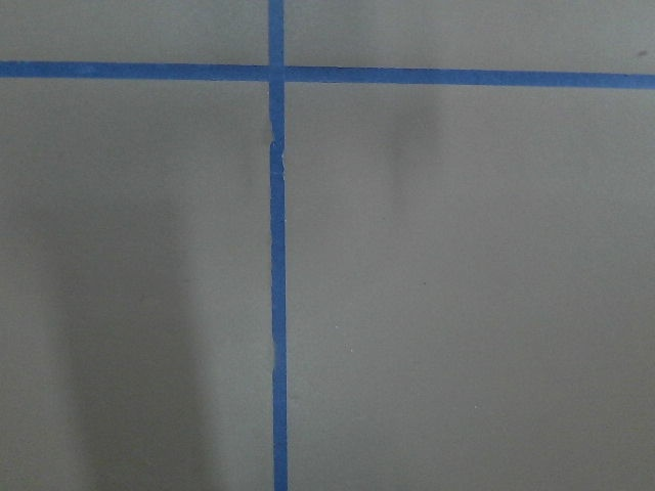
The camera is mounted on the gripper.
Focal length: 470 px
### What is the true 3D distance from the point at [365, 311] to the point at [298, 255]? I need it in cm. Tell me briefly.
Somewhere around 6.3 centimeters.

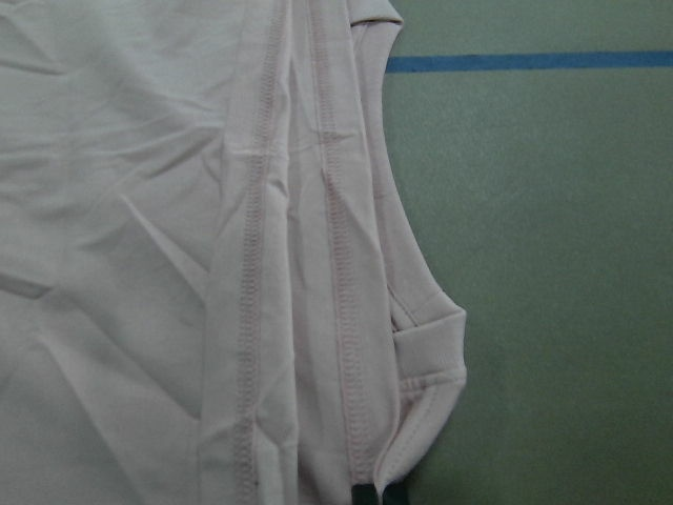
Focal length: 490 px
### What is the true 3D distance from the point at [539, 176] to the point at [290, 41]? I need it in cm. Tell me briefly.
Somewhere around 13.3 centimeters.

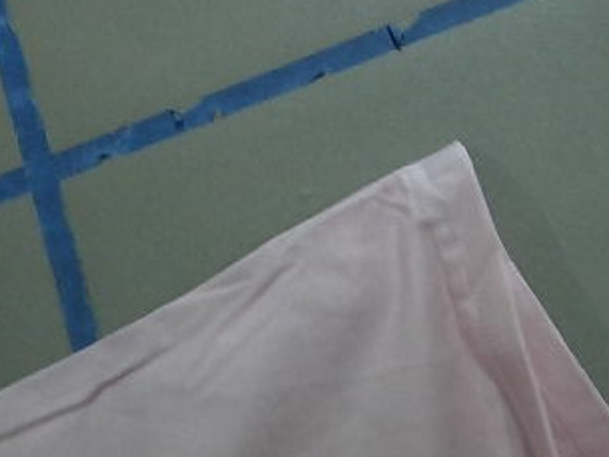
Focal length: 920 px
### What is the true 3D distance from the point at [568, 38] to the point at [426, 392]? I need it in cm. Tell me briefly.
Somewhere around 12.4 centimeters.

